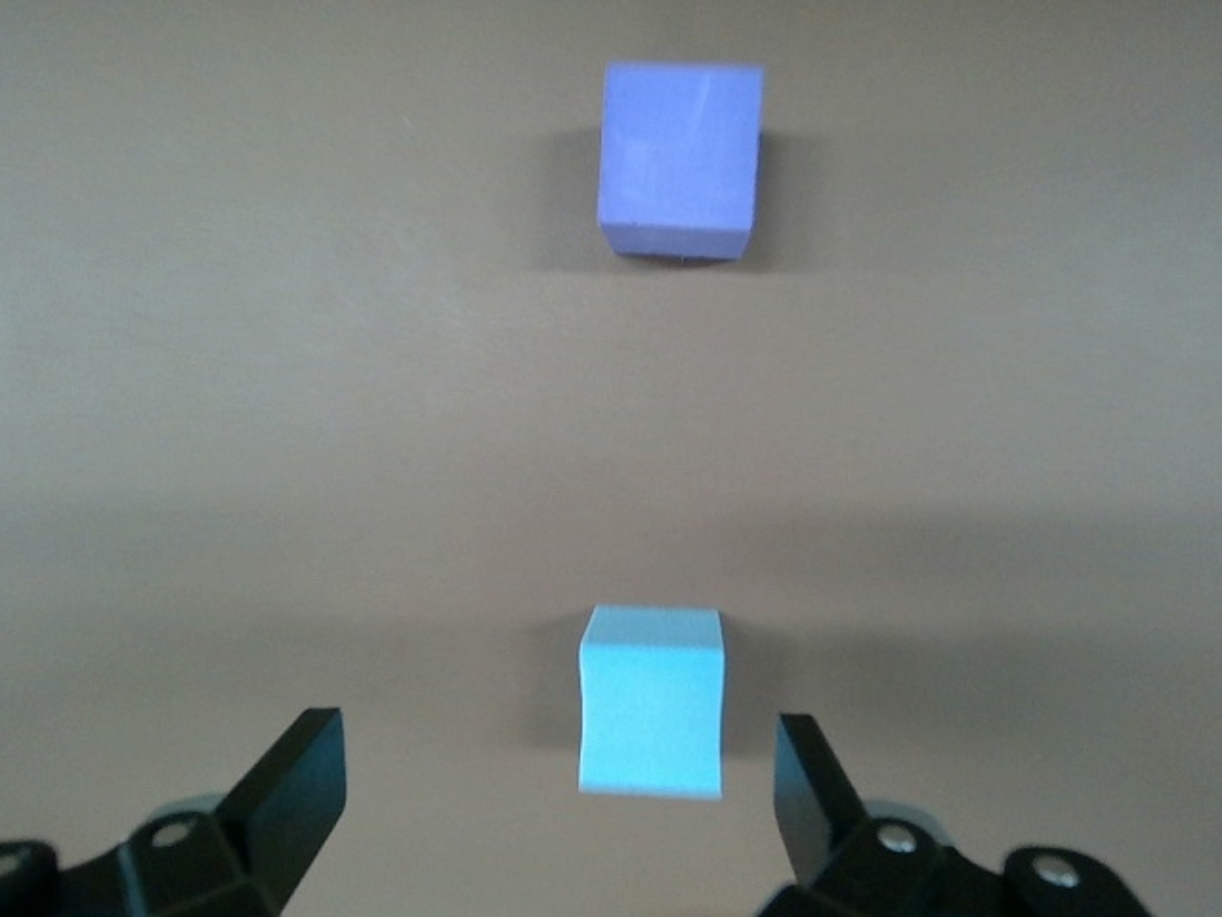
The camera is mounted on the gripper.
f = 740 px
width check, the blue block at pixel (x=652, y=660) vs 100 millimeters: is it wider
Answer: No.
